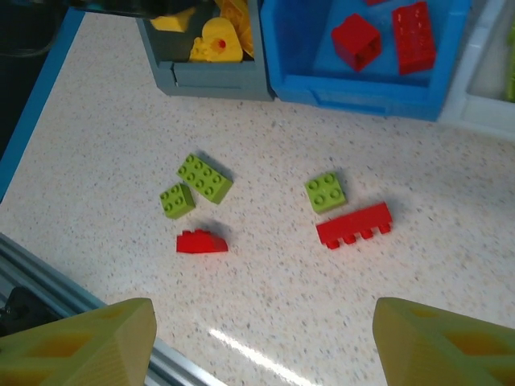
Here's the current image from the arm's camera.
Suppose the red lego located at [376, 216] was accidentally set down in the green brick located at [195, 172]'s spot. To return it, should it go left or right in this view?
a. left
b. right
b

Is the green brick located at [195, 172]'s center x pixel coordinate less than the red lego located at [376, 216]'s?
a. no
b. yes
b

